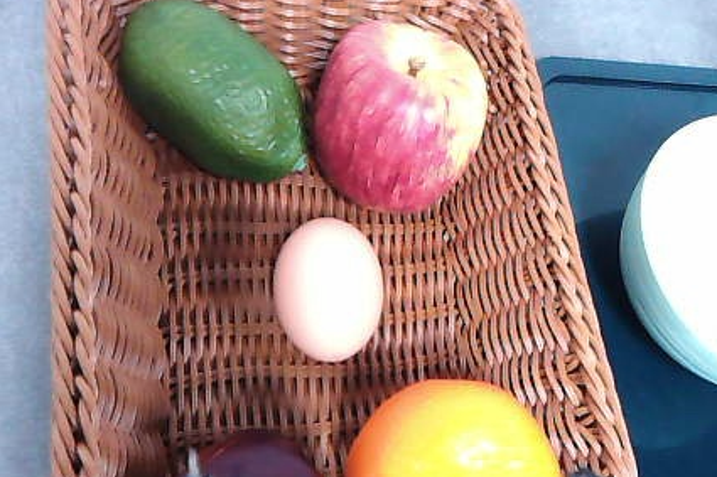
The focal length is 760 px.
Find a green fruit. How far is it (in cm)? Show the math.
Pixel: (203, 83)
Endpoints: (172, 144), (258, 42)
Span in pixels = sqrt((258 - 172)^2 + (144 - 42)^2) = 133 px
Real span: about 5.4 cm
Depth = focal length * real span / span in pixels = 760 * 5.4 / 133 = 30.9 cm
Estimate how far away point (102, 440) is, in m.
0.241
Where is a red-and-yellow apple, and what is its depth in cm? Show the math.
Pixel: (402, 93)
Endpoints: (372, 205), (424, 31)
Span in pixels = sqrt((424 - 372)^2 + (205 - 31)^2) = 182 px
Real span: about 7.4 cm
Depth = focal length * real span / span in pixels = 760 * 7.4 / 182 = 30.9 cm
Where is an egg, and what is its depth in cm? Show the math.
Pixel: (328, 273)
Endpoints: (328, 218), (328, 361)
Span in pixels = 361 - 218 = 143 px
Real span: about 5.9 cm
Depth = focal length * real span / span in pixels = 760 * 5.9 / 143 = 31.4 cm
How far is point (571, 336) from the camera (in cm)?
30.6
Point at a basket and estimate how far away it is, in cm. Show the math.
Pixel: (174, 358)
Endpoints: (53, 247), (563, 191)
Span in pixels = sqrt((563 - 53)^2 + (247 - 191)^2) = 513 px
Real span: about 19.9 cm
Depth = focal length * real span / span in pixels = 760 * 19.9 / 513 = 29.5 cm
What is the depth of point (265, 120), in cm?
30.2
